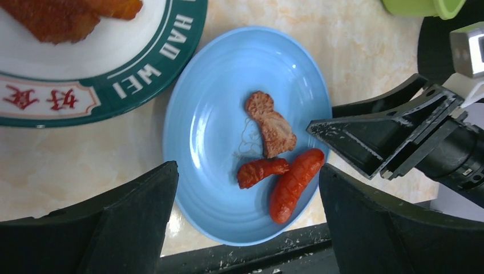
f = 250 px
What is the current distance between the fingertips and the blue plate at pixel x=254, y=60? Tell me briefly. Around 12.2 centimeters to the blue plate at pixel x=254, y=60.
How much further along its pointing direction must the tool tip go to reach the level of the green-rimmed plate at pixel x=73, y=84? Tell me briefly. It's 4.0 centimeters.
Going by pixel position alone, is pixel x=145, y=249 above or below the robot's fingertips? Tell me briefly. Pixel x=145, y=249 appears below the robot's fingertips in the photo.
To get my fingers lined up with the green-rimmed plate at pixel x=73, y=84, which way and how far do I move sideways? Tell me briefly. Probably 10.6 centimeters left.
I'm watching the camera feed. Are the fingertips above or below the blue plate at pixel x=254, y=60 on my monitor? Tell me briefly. The fingertips appear below the blue plate at pixel x=254, y=60 in the image.
